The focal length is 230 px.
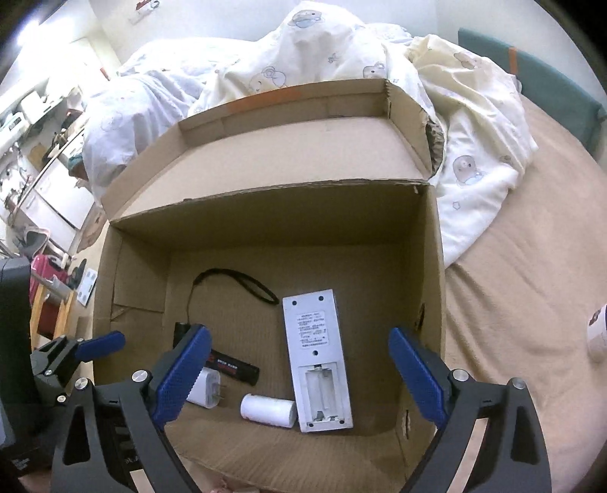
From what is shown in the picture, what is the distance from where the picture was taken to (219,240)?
0.725ft

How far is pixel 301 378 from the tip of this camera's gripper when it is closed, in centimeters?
7.2

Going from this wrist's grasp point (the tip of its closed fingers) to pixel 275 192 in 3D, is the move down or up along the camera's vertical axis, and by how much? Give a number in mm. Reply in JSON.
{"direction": "up", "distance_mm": 78}

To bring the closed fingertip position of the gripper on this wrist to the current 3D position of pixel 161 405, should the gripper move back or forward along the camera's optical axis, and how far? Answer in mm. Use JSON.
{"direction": "back", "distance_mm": 73}

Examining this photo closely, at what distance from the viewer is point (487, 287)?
0.613 ft

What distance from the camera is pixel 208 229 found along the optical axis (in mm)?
193

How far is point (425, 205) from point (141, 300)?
0.283 meters

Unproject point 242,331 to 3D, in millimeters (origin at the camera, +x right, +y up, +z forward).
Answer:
(-59, -67, 221)

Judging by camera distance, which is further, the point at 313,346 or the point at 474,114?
the point at 474,114

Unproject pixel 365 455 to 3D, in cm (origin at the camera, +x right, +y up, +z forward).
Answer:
(4.6, -14.1, 12.4)

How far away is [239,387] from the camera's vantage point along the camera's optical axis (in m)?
0.204

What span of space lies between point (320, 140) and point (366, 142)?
0.040 meters

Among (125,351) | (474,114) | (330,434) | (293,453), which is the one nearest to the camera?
(293,453)

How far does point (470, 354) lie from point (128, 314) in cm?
35.4

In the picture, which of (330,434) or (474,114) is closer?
(330,434)

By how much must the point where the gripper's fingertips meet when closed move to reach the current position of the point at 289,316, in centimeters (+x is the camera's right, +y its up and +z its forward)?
(-1.2, -0.8, 6.3)

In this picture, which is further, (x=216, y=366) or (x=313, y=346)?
(x=216, y=366)

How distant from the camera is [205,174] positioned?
17.5 cm

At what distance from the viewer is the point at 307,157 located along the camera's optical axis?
150mm

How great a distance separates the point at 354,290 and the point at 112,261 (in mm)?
244

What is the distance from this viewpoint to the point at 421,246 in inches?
5.08

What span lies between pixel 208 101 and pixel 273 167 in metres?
0.298

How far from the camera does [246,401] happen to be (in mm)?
180

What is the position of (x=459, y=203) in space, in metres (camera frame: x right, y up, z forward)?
(0.176, 0.067, 0.212)

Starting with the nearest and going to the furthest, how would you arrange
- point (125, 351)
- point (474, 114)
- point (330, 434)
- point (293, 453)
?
point (293, 453) → point (330, 434) → point (125, 351) → point (474, 114)

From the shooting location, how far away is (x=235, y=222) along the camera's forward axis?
0.579ft

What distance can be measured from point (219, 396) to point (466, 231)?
0.315 m
